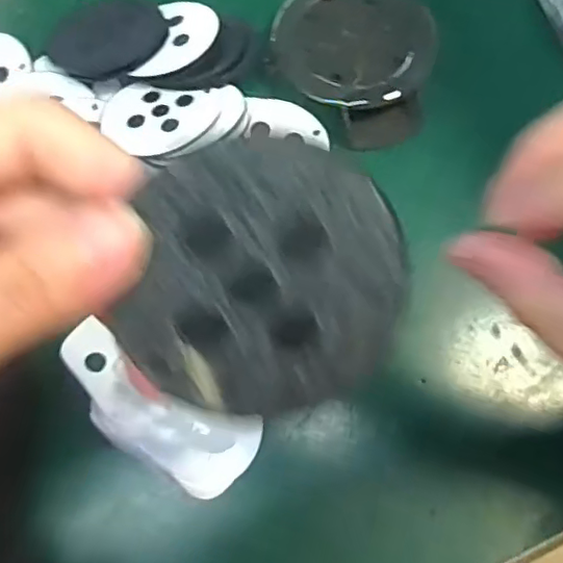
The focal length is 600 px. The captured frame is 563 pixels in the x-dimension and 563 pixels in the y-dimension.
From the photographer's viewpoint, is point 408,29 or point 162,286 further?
point 408,29

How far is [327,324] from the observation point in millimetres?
127

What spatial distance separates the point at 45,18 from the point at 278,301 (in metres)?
0.297

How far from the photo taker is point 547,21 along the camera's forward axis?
35.9cm

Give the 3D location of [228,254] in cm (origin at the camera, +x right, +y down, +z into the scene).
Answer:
(-1.1, -0.5, 12.1)

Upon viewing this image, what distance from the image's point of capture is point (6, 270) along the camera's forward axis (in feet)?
0.340

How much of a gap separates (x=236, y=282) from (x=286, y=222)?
16mm

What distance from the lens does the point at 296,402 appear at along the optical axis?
132 millimetres

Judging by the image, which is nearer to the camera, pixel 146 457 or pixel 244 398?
pixel 244 398

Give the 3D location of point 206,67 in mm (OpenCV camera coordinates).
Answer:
(-40, -115, 319)

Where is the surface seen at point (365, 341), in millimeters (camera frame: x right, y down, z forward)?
(18, 13, 129)

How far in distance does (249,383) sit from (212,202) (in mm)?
40

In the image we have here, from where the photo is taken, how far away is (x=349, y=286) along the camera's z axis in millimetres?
126

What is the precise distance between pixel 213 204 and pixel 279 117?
0.223m

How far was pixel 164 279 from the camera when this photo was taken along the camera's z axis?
0.398 ft

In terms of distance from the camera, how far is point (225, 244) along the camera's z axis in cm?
12.0

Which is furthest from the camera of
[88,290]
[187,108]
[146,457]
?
[187,108]

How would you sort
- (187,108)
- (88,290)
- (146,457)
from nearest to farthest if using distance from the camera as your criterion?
1. (88,290)
2. (146,457)
3. (187,108)

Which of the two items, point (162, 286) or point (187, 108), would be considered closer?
point (162, 286)

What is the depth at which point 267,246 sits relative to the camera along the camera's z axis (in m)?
0.121

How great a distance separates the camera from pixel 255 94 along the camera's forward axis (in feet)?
1.073

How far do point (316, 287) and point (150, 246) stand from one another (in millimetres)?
35
